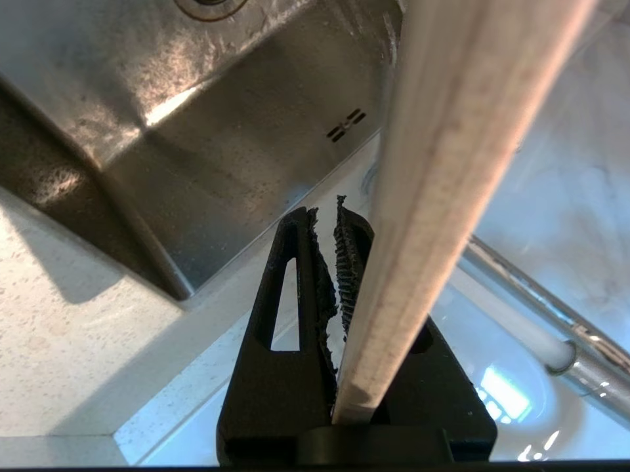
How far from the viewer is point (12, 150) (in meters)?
0.26

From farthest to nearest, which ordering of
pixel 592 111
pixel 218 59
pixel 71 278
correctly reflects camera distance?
pixel 592 111, pixel 218 59, pixel 71 278

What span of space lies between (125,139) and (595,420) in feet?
1.86

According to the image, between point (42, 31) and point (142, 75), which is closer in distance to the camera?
point (42, 31)

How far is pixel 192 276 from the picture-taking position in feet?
1.37

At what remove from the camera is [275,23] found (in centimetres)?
51.7

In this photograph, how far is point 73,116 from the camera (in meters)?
0.41

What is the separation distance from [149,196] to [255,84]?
0.18 meters

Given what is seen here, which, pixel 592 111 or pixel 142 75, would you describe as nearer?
pixel 142 75

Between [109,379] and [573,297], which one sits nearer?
[109,379]

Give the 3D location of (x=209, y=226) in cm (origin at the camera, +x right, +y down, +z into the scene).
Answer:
(-11.2, -1.0, 43.8)

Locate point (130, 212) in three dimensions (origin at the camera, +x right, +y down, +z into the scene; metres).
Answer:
(-0.200, -0.025, 0.441)

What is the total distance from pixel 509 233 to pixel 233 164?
0.32 m

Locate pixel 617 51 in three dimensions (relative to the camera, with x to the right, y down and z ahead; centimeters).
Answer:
(40.6, -24.9, 59.5)

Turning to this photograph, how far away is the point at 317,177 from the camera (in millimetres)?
449

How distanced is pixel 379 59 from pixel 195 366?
0.41m

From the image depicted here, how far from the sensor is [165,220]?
442 mm

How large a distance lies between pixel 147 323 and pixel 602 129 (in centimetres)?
57.4

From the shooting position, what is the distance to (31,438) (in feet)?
1.09

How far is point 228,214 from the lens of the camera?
0.44 m

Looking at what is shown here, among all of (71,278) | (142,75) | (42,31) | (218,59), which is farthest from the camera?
(218,59)

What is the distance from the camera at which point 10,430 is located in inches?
12.13

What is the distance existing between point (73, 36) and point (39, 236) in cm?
24.3
